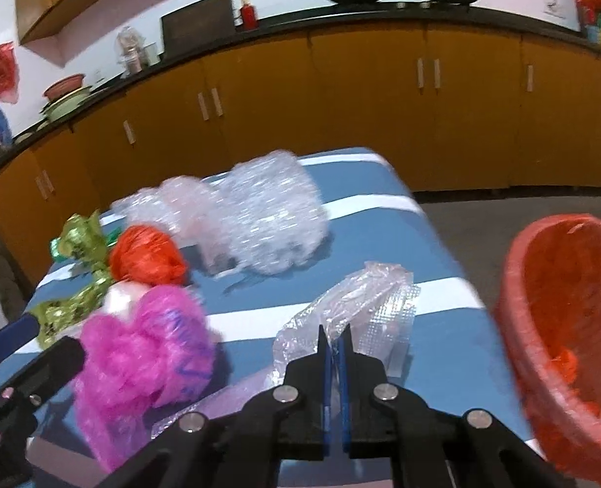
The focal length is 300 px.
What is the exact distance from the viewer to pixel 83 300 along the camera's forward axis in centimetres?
24.7

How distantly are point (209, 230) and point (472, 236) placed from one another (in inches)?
38.77

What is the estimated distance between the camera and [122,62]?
116.4 centimetres

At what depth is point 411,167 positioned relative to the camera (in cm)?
105.9

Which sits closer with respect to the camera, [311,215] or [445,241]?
[311,215]

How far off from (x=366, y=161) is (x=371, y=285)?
30.5cm

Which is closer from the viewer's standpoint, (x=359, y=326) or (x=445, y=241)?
(x=359, y=326)

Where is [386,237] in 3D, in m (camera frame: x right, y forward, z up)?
(0.076, 0.258, 0.006)

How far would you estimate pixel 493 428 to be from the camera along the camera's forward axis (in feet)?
0.177

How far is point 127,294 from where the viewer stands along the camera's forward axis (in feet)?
0.655

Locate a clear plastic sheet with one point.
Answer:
[360, 298]

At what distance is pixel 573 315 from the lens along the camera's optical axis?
26.6cm

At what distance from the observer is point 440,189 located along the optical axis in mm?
1107

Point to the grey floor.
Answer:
[483, 220]

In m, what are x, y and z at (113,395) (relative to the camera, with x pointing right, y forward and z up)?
(-0.103, 0.124, -0.078)

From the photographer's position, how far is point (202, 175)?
1.172 m

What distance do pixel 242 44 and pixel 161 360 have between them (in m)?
1.022

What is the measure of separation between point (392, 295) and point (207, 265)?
0.617ft

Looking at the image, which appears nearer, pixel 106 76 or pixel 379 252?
pixel 379 252
